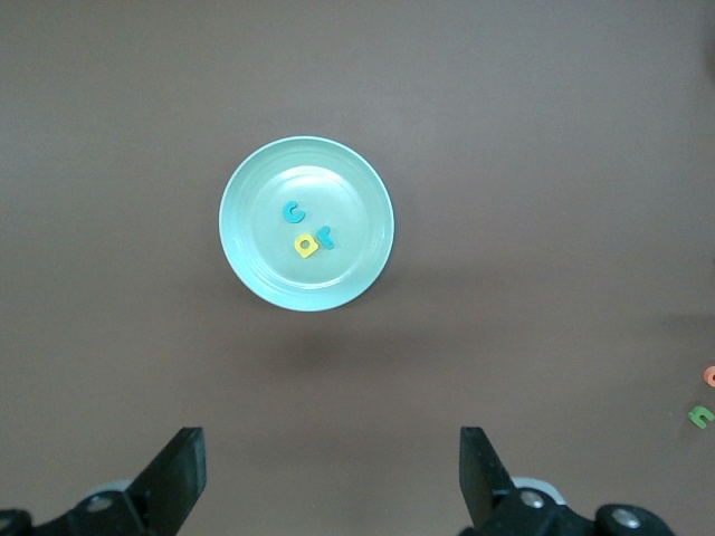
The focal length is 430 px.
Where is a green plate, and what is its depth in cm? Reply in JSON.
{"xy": [306, 218], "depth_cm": 50.5}
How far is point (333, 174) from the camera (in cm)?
49.5
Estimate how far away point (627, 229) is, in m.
0.512
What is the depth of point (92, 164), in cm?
50.0
